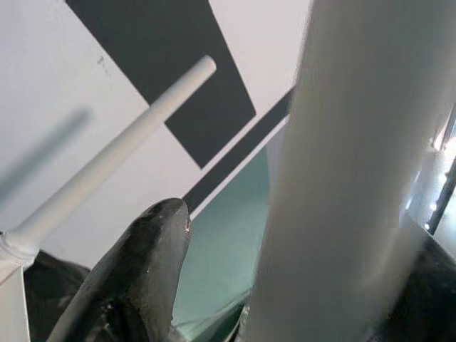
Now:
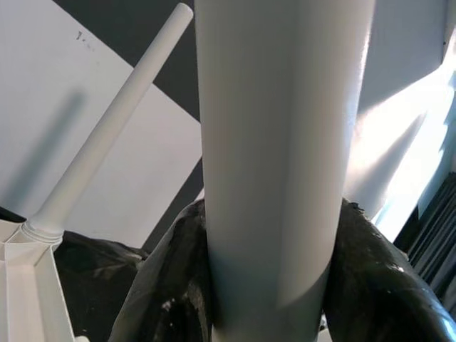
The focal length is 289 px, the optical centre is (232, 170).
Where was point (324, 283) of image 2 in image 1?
on the gripper
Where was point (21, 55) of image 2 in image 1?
[39, 68]
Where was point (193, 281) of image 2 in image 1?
on the gripper
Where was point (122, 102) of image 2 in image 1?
[131, 132]
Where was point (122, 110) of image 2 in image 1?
[129, 140]
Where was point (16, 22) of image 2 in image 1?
[44, 38]
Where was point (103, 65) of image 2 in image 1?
[116, 91]
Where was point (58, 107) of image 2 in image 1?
[61, 122]
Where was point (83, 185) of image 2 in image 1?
[72, 207]
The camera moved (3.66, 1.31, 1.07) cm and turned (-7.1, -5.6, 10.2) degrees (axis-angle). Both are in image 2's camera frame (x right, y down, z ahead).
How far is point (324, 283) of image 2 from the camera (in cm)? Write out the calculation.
In image 1: it moves with the camera, so can't triangulate
Depth ~ 6.7 cm
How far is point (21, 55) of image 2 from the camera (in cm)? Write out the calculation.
In image 1: (39, 68)
Lens distortion: small
With the camera's turn undone = (39, 68) rotated by (7.1, 5.6, -10.2) degrees = (53, 67)
Parallax in x = 53 - 21 = 32 px
Pixels from centre = 53 - 232 = -179 px
Depth = (focal length * move right - pixels from centre * move ahead) / parallax = (289 * 3.66 - (-179) * 1.07) / 32 = (1057.74 - (-191.53)) / 32 = 1249.27 / 32 = 39.0 cm
